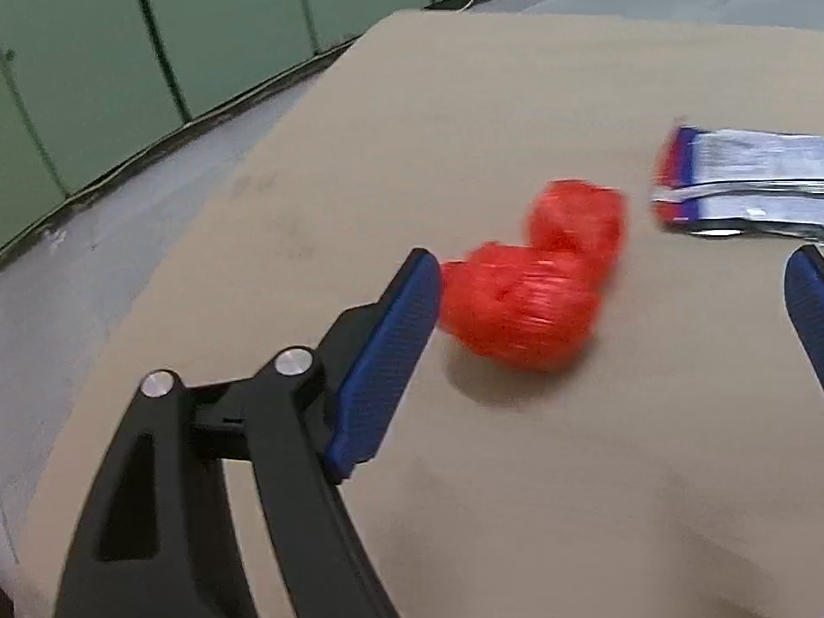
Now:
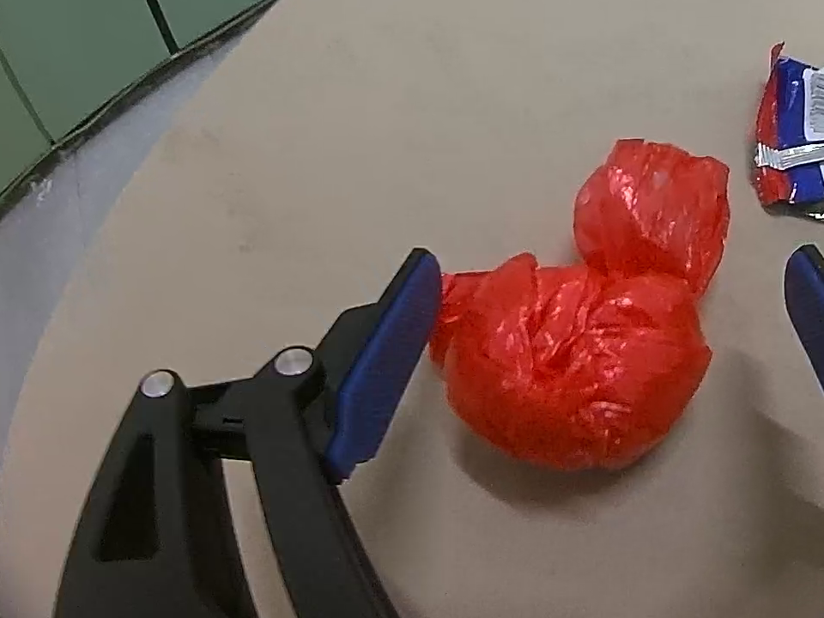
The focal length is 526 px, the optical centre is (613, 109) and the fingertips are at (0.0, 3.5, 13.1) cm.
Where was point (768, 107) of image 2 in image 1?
[667, 160]
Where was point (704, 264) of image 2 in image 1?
[601, 250]
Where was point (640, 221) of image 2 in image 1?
[561, 223]
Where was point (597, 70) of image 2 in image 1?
[552, 139]
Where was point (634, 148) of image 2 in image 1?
[560, 183]
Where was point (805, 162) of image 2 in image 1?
[691, 197]
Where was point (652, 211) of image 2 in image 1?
[569, 218]
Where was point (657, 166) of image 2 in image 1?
[570, 192]
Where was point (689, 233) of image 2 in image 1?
[594, 233]
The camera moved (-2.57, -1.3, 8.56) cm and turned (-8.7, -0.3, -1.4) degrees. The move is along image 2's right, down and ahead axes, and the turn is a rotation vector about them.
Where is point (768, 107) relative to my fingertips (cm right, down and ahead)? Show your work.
In image 1: (667, 160)
Lens distortion: small
Corrected for the turn = (667, 160) rotated by (8.7, 0.3, 1.4) degrees = (669, 81)
Parallax in x = 669 - 768 = -99 px
Pixels from centre = 669 - 613 = 56 px
Depth = (focal length * move right - pixels from centre * move ahead) / parallax = (526 * (-2.57) - 56 * 8.56) / (-99) = (-1351.82 - 479.36) / (-99) = -1831.18 / (-99) = 18.5 cm
Right of the camera ~ 5.6 cm
Down from the camera ~ -0.1 cm
Offset = (right, down, depth) - fingertips = (5.6, -0.1, 18.5) - (0.0, 3.5, 13.1) = (5.6, -3.6, 5.4) cm
Would the fingertips close on that exact spot? no
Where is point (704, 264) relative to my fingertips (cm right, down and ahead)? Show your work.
In image 1: (601, 250)
Lens distortion: small
Corrected for the turn = (601, 250) rotated by (8.7, 0.3, 1.4) degrees = (602, 167)
Parallax in x = 602 - 704 = -102 px
Pixels from centre = 602 - 613 = -11 px
Depth = (focal length * move right - pixels from centre * move ahead) / parallax = (526 * (-2.57) - (-11) * 8.56) / (-102) = (-1351.82 - (-94.16)) / (-102) = -1257.66 / (-102) = 12.3 cm
Right of the camera ~ 2.2 cm
Down from the camera ~ 3.8 cm
Offset = (right, down, depth) - fingertips = (2.2, 3.8, 12.3) - (0.0, 3.5, 13.1) = (2.2, 0.3, -0.8) cm
Would the fingertips close on that exact spot? maybe
